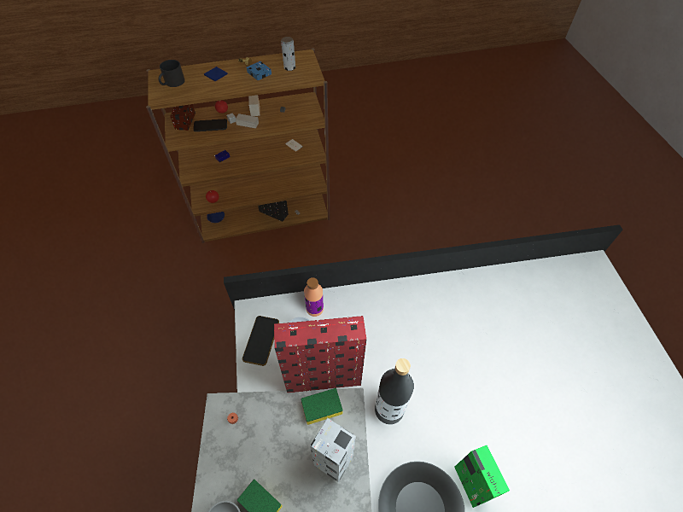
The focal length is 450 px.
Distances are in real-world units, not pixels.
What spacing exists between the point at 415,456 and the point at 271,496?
1.150 ft

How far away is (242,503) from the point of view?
3.316 ft

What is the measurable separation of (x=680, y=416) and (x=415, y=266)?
2.548 ft

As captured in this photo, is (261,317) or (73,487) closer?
(261,317)

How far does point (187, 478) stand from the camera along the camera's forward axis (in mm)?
1914

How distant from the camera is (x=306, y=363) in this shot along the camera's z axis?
1.031m

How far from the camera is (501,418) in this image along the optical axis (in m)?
1.150

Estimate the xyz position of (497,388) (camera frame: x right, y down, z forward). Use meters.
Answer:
(0.413, 0.352, 1.194)

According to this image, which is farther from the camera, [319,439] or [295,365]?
[295,365]

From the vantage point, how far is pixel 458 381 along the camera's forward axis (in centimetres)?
120.4

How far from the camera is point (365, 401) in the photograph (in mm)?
1173

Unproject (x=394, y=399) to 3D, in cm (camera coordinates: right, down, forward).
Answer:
(11.7, 31.5, 98.6)

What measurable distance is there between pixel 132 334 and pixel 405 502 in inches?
69.12

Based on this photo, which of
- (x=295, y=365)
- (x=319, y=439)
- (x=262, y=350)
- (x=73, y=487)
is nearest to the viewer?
(x=319, y=439)

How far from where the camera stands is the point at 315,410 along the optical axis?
3.695 feet

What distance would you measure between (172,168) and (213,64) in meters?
0.516

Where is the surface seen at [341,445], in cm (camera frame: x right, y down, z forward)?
(0.1, 38.4, 91.5)

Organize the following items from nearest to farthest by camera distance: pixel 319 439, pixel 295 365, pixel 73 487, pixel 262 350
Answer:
pixel 319 439 < pixel 295 365 < pixel 262 350 < pixel 73 487

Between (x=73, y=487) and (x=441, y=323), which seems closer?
(x=441, y=323)

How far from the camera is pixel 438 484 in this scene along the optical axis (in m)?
1.053

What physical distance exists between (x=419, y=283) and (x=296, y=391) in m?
0.490

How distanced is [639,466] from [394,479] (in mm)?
596

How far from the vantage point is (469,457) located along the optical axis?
967mm
